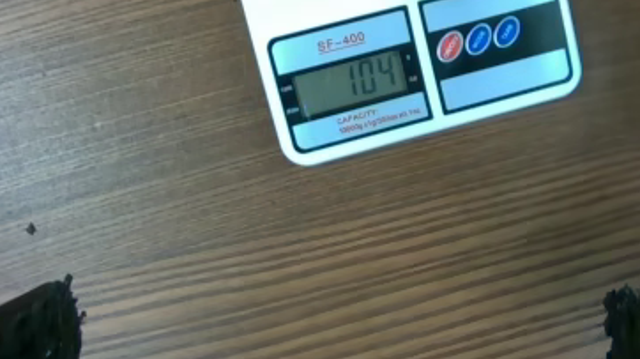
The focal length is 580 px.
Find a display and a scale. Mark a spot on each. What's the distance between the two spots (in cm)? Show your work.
Display: pixel (359, 80), depth ≈ 27.1 cm
Scale: pixel (402, 53), depth ≈ 27.2 cm
Difference in the image plane ≈ 2.4 cm
Depth difference = 27.2 - 27.1 = 0.1 cm
Straight-line distance = √(difference in the image plane² + depth difference²) = √(2.4² + 0.1²) = 2.4 cm
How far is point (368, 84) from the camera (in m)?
0.272
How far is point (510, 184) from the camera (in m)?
0.296
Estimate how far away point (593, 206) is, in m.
0.299
